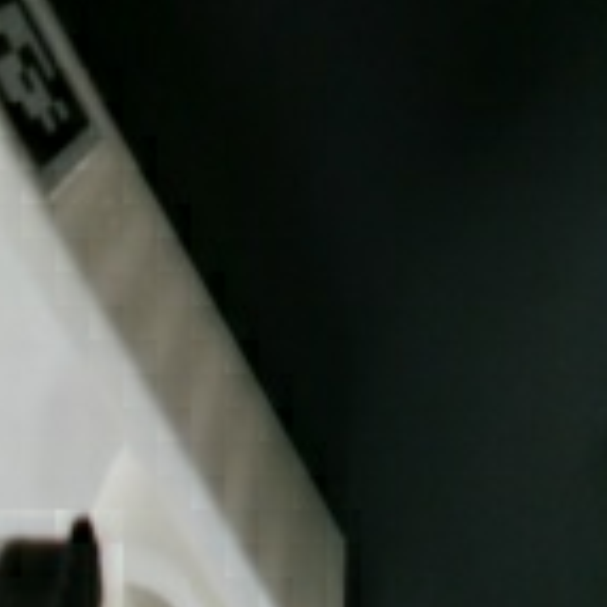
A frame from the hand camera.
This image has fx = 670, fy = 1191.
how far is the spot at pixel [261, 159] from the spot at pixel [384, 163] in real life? 1.0 in.
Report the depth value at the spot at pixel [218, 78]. 5.1 in.
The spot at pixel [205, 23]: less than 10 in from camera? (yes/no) Yes.
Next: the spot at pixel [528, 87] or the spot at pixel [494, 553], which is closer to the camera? The spot at pixel [528, 87].
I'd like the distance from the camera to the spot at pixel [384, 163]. 5.1 in.
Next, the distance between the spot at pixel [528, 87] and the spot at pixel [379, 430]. 2.0 in.
